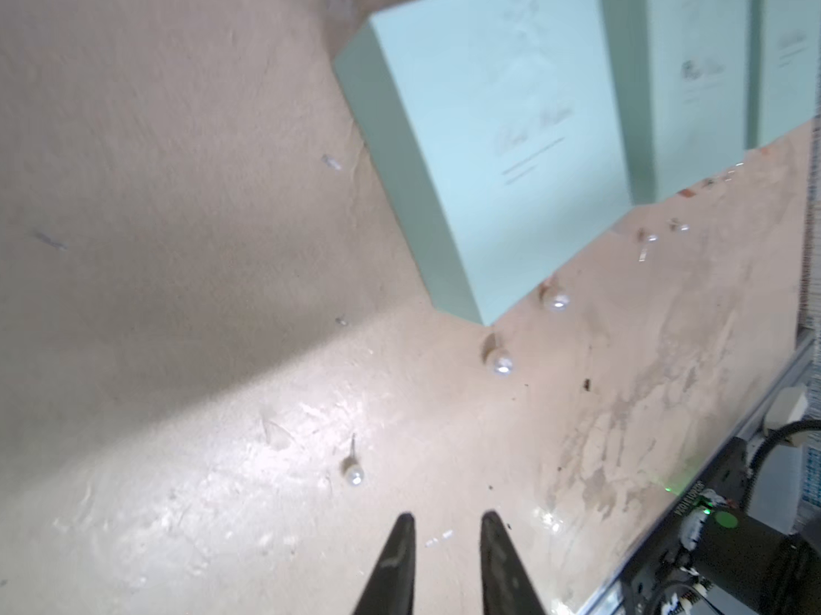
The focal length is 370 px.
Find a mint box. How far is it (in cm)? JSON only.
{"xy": [512, 137], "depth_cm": 12.0}
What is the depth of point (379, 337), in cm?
14.5
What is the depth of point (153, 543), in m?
0.116
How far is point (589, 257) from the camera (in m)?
0.205
